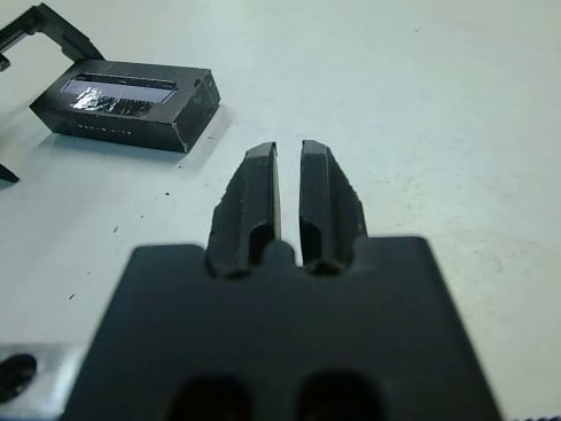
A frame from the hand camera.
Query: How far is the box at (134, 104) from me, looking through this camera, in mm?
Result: Somewhere near 212 millimetres.
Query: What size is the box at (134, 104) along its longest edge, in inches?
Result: Approximately 4.9 inches.
